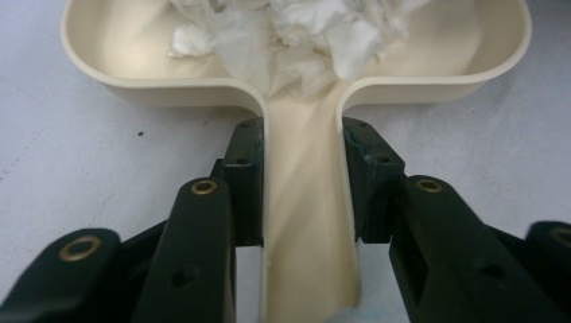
Q1. Tell me which of the surface at x=201, y=167 and the scraps at x=303, y=34 sits nearer to the lens.
A1. The scraps at x=303, y=34.

Q2. Tell me which of the surface at x=484, y=152 and the surface at x=446, y=194 sits nearer to the lens.
A2. The surface at x=446, y=194.

Q3. Tell me which of the surface at x=30, y=287 and the surface at x=50, y=42 sits nearer to the lens.
A3. The surface at x=30, y=287.

